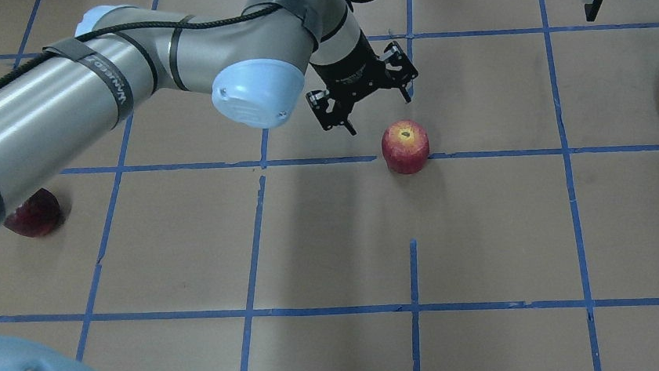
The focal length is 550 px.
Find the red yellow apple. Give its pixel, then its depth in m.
(405, 143), 0.830 m
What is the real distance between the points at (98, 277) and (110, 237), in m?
0.064
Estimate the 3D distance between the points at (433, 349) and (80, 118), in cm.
53.7
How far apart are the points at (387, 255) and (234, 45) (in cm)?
42.5
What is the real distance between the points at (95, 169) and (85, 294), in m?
0.206
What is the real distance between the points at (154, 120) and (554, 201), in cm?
68.1
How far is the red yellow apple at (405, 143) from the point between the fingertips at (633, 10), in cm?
37.4
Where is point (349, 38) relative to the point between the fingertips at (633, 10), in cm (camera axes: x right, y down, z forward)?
-29.9, 1.7, 5.4
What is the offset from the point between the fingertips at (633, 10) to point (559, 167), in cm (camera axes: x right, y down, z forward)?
0.9, 16.3, 29.7
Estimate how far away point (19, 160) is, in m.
0.373
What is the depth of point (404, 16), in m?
1.000
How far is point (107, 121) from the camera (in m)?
0.456
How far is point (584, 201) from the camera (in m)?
0.837
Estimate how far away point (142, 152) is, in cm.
91.1
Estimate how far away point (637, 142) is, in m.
0.872
